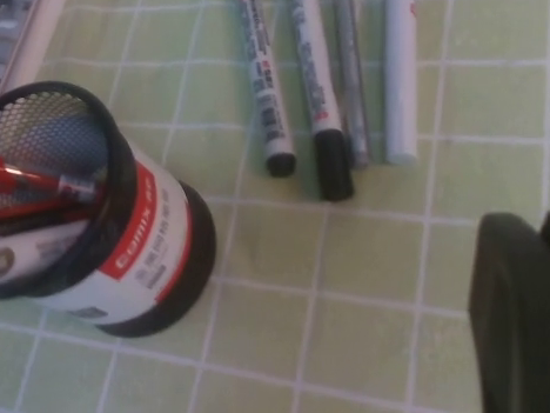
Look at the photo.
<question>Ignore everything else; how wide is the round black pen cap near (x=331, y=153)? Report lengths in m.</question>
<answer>The round black pen cap near (x=331, y=153): about 0.015 metres.</answer>
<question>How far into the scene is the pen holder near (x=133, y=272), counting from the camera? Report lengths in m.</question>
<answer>0.294 metres.</answer>
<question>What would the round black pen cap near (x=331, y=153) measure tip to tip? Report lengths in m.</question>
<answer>Looks like 0.035 metres.</answer>
